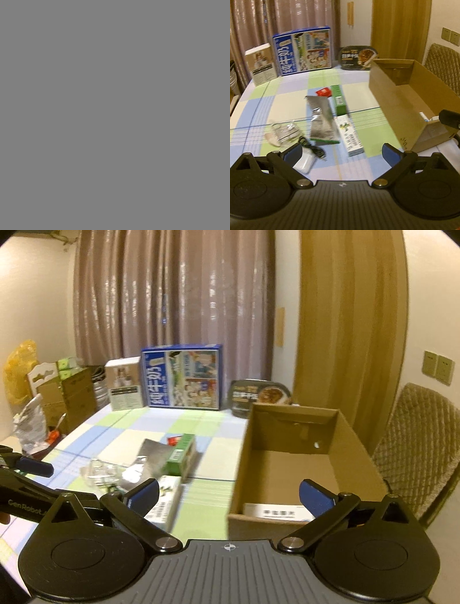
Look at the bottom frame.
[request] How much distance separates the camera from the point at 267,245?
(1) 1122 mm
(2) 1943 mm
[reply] 1
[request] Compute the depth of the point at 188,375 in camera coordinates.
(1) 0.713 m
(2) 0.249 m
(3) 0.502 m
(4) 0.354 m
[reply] 1
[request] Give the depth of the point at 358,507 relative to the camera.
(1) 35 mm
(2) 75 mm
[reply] 2
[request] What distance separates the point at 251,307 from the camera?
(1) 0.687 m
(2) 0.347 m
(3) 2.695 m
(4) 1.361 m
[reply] 4
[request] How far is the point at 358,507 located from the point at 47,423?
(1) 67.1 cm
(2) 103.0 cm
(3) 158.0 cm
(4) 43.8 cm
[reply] 3
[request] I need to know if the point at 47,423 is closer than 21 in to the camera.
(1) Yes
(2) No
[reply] 2
